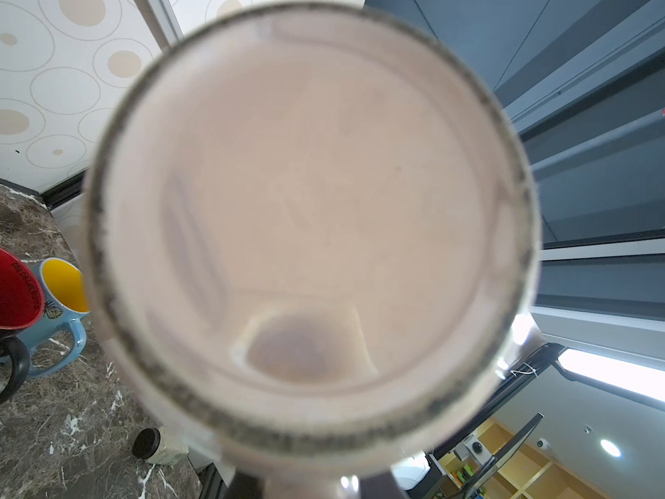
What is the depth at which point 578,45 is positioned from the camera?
6.811ft

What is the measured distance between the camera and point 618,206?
7.425ft

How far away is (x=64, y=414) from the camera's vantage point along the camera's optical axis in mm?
376

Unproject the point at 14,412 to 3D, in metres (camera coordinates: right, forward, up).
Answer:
(-0.402, 0.317, -0.192)

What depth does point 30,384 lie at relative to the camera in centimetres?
35.1

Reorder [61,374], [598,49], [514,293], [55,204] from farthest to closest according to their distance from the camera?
[598,49]
[55,204]
[61,374]
[514,293]

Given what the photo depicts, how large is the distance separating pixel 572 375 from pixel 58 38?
1.225m

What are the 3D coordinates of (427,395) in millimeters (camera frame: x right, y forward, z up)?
(21, 65, -31)

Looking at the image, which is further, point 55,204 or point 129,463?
point 55,204

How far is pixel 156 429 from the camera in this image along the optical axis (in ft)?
0.231

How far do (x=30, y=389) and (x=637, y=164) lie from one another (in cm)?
310.6

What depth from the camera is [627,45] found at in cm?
163.4

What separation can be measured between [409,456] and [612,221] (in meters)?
3.128

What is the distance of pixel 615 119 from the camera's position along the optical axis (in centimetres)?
207.2

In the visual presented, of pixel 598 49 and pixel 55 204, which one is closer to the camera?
pixel 55 204

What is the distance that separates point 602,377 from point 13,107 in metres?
1.277

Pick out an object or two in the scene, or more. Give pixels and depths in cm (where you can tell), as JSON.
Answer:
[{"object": "grey-blue ceiling", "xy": [604, 125]}, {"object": "bright strip light", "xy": [640, 379], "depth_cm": 62.0}]

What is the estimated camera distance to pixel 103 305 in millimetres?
56
